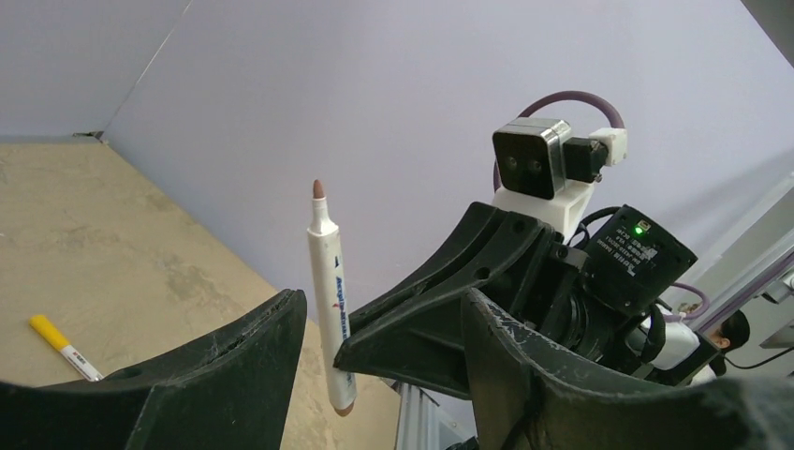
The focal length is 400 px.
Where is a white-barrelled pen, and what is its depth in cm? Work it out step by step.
Pixel: (323, 230)
Edges: (316, 299), (346, 296)
Apparent span = sqrt((346 - 316)^2 + (299 - 296)^2) = 30 px
True span: about 1.2 cm
Distance = focal length * true span / apparent span = 400 * 1.2 / 30 = 16.0 cm
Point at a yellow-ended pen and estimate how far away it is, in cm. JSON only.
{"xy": [42, 325], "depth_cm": 38.4}
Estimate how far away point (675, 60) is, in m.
0.668
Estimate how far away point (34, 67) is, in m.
0.543
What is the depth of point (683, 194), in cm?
70.8
